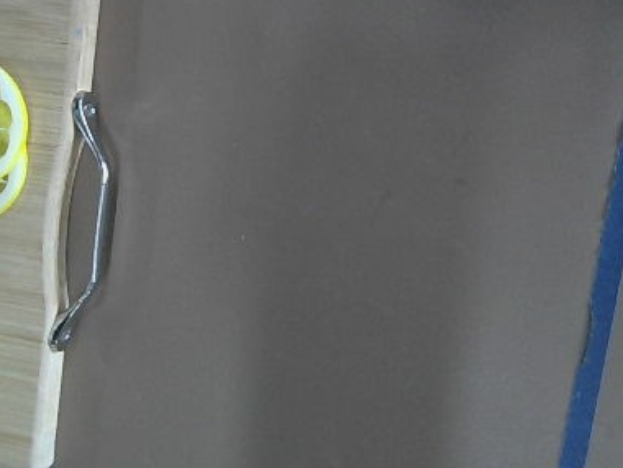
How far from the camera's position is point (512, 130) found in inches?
11.97

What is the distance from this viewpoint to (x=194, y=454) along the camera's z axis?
351 millimetres

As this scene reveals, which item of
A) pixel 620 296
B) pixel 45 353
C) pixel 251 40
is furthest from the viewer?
pixel 45 353

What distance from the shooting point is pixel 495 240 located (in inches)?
12.23

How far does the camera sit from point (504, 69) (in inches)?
11.88

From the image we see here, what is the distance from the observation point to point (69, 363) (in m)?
0.359

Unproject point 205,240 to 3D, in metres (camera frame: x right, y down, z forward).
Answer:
(-0.047, 0.003, 0.338)

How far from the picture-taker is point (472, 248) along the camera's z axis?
313 mm

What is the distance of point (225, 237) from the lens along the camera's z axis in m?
0.336

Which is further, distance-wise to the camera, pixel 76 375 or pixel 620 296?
pixel 76 375

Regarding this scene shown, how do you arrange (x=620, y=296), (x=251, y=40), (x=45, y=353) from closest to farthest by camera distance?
(x=620, y=296), (x=251, y=40), (x=45, y=353)

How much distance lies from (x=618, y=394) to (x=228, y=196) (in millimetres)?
179

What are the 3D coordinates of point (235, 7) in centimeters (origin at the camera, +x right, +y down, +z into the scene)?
(-3.3, -9.8, 32.3)

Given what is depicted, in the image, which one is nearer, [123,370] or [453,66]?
[453,66]

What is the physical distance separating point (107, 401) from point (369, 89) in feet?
0.614

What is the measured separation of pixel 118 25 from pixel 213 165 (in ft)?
0.254

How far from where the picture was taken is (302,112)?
322 millimetres

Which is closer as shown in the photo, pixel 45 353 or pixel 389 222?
pixel 389 222

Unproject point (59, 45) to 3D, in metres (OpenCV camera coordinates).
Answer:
(-0.111, -0.083, 0.328)

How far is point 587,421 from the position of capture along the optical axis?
1.021 ft

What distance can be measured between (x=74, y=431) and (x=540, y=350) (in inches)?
8.45

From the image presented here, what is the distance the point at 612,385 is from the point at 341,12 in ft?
0.610

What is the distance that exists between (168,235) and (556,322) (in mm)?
170
